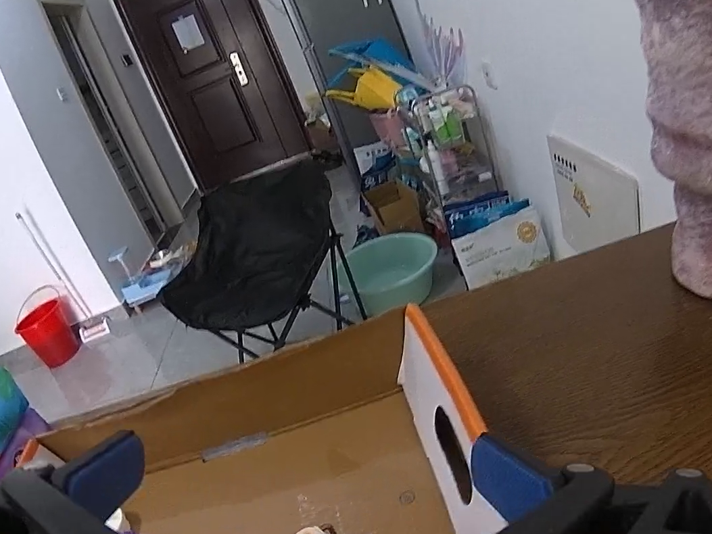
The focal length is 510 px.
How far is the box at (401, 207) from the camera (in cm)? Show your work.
Actual span ≈ 20.8 cm
Edge pixels: (371, 213), (419, 204)
Span in pixels = √((419 − 371)² + (213 − 204)²) = 49 px
Distance = focal length × actual span ÷ span in pixels = 510 × 20.8 ÷ 49 = 216.5 cm
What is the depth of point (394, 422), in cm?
34.8
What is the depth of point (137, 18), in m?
3.74
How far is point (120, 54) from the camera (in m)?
3.64
